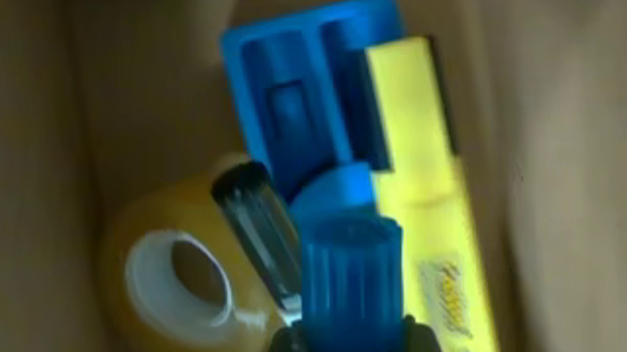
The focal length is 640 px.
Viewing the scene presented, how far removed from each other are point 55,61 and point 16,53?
0.028 metres

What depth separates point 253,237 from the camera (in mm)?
160

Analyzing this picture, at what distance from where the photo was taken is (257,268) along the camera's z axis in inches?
6.57

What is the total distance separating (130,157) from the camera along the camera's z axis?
205 mm

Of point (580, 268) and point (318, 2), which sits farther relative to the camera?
point (318, 2)

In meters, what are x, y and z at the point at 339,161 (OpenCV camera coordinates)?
(0.008, -0.004, 0.185)

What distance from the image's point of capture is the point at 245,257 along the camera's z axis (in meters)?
0.174

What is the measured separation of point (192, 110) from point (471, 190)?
98 millimetres

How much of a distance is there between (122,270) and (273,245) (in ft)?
0.183

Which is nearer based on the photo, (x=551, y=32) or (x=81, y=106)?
(x=551, y=32)

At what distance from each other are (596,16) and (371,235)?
100 mm

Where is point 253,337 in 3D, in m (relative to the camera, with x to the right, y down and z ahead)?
(-0.017, 0.046, 0.189)

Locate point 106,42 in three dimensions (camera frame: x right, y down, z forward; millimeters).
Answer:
(-64, -42, 199)

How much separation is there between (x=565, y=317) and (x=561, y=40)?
8.3 cm

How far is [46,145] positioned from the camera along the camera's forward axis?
168mm

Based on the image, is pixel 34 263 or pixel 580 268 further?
pixel 580 268

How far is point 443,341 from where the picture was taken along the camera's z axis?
183 mm

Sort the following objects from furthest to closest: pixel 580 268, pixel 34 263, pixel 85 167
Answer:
1. pixel 85 167
2. pixel 580 268
3. pixel 34 263

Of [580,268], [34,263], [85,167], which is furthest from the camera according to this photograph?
[85,167]

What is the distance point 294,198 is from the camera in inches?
7.32

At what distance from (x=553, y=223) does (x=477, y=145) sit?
41 mm

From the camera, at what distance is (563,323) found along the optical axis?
19.1cm

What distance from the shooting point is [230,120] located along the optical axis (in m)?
0.206
